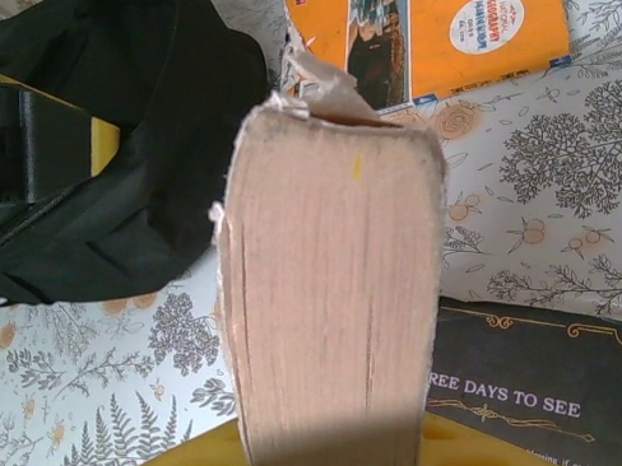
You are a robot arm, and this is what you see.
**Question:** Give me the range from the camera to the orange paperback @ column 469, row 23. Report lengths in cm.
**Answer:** 34.3 cm or so.

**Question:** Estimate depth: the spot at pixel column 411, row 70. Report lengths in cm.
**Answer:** Looks like 35.7 cm.

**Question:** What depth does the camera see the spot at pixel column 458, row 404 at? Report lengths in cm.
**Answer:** Depth: 25.3 cm.

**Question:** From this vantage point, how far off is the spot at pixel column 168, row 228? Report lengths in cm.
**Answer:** That's 36.4 cm.

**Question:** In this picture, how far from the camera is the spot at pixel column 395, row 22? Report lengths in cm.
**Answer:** 38.0 cm, roughly.

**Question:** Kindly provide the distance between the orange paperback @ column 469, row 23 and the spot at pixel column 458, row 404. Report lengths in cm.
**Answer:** approx 25.4 cm

